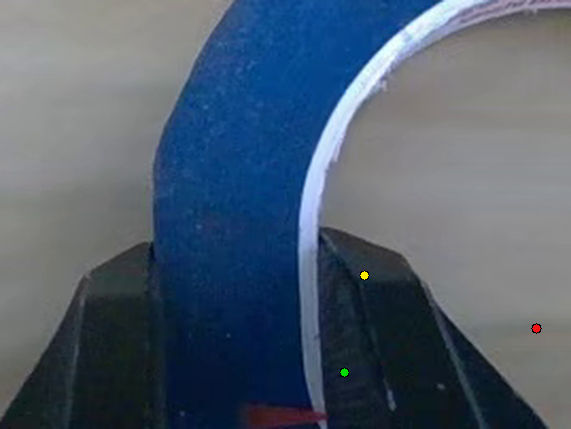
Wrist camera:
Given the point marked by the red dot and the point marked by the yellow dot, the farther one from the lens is the point marked by the red dot.
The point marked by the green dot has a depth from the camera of 8.9 cm.
